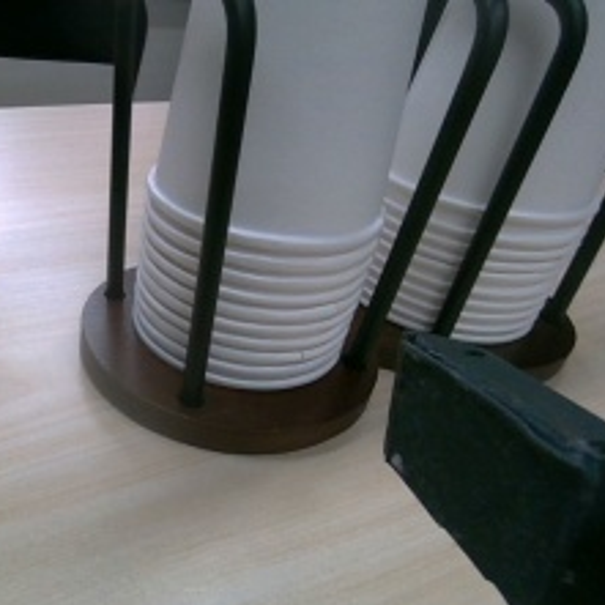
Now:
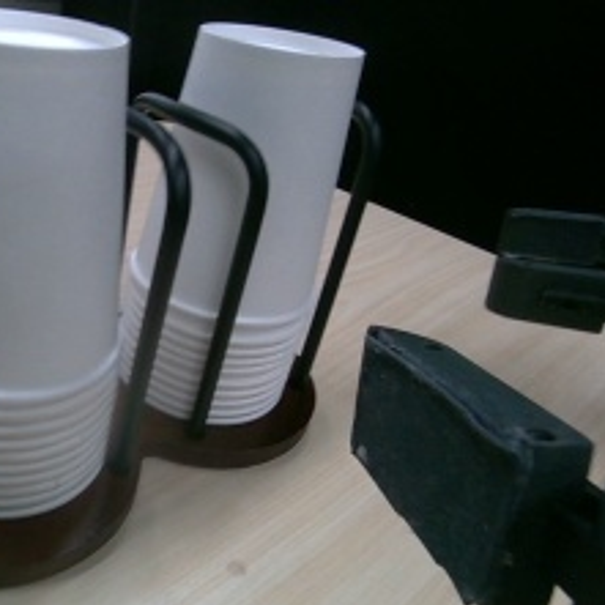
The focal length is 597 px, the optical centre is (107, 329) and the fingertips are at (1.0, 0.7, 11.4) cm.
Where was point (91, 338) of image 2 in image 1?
[359, 198]
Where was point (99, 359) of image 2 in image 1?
[366, 222]
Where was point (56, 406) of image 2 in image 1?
[320, 260]
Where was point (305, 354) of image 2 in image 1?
[567, 283]
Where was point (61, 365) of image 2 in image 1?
[328, 215]
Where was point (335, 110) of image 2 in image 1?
out of view
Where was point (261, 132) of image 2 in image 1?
out of view
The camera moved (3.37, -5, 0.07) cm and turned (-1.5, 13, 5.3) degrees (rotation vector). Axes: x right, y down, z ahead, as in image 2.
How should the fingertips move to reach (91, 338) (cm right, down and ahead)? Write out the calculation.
Match in image 1: (359, 198)
Lens distortion: small
With the camera's turn undone = (359, 198) rotated by (1.5, -13, -5.3) degrees = (199, 175)
Disparity in y = 175 − 338 = -163 px
Pixels from centre = 175 − 329 = -154 px
Depth = (focal length × move down − pixels from centre × move ahead) ÷ disparity = (597 × (-5) − (-154) × 0.07) ÷ (-163) = (-2985 − (-10.78)) ÷ (-163) = -2974.22 ÷ (-163) = 18.2 cm
Right of the camera = (x − centre x) × depth ÷ focal length = (91 − 107) × 18.2 ÷ 597 = -0.5 cm
Down from the camera = (y − centre y) × depth ÷ focal length = (338 − 329) × 18.2 ÷ 597 = 0.3 cm
Offset = (right, down, depth) − fingertips = (-0.5, 0.3, 18.2) − (1.0, 0.7, 11.4) = (-1.5, -0.4, 6.8) cm
Is that point where the fingertips would close? no
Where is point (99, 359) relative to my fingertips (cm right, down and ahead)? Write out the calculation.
Match in image 1: (366, 222)
Lens distortion: small
With the camera's turn undone = (366, 222) rotated by (1.5, -13, -5.3) degrees = (207, 197)
Disparity in y = 197 − 359 = -162 px
Pixels from centre = 197 − 329 = -132 px
Depth = (focal length × move down − pixels from centre × move ahead) ÷ disparity = (597 × (-5) − (-132) × 0.07) ÷ (-162) = (-2985 − (-9.24)) ÷ (-162) = -2975.76 ÷ (-162) = 18.4 cm
Right of the camera = (x − centre x) × depth ÷ focal length = (99 − 107) × 18.4 ÷ 597 = -0.2 cm
Down from the camera = (y − centre y) × depth ÷ focal length = (359 − 329) × 18.4 ÷ 597 = 0.9 cm
Offset = (right, down, depth) − fingertips = (-0.2, 0.9, 18.4) − (1.0, 0.7, 11.4) = (-1.2, 0.2, 7.0) cm
Is that point where the fingertips would close? no
